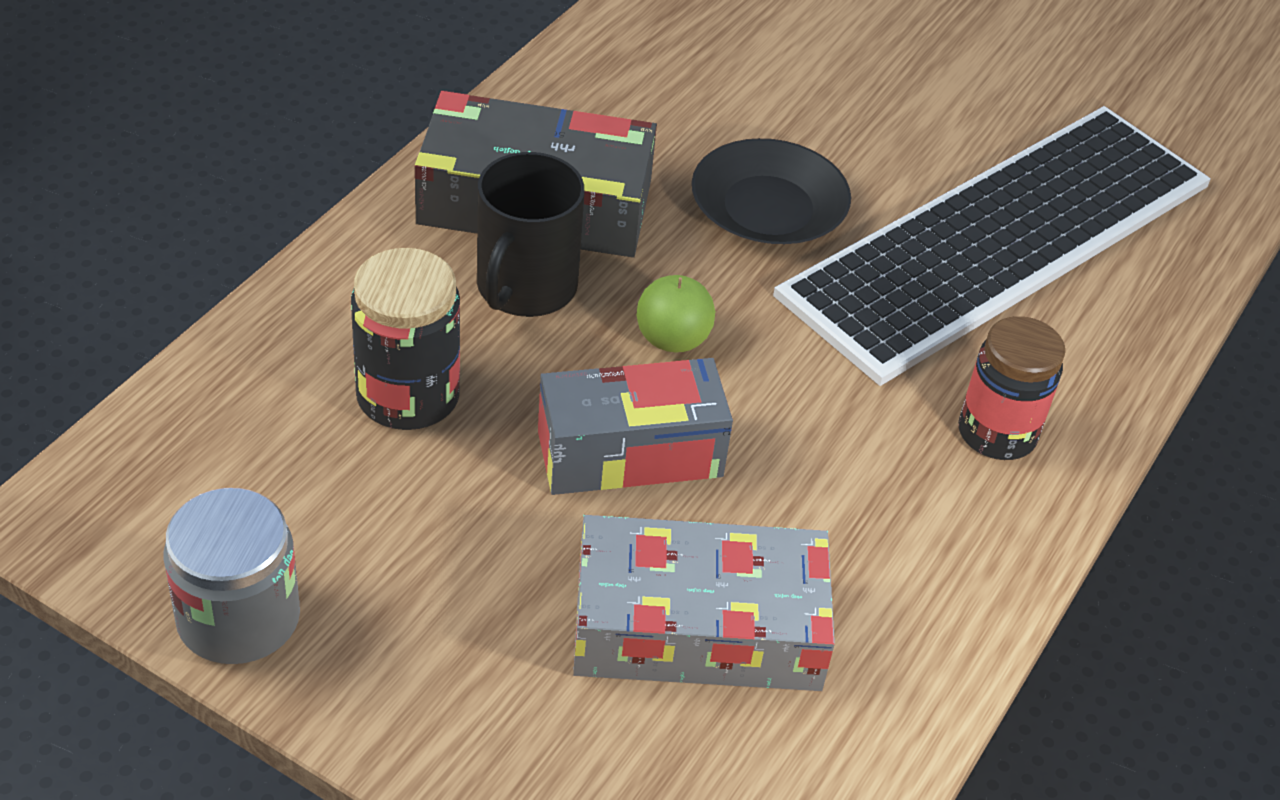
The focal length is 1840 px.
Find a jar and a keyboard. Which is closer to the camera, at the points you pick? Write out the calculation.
Jar: pixel (406, 338), depth ≈ 135.9 cm
Keyboard: pixel (988, 243), depth ≈ 161.7 cm
Depths: 135.9 < 161.7
Closer to the camera: jar
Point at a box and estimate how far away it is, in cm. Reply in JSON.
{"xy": [561, 134], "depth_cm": 159.6}
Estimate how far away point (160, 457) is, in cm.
140.4
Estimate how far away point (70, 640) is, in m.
2.036
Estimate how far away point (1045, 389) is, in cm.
140.4
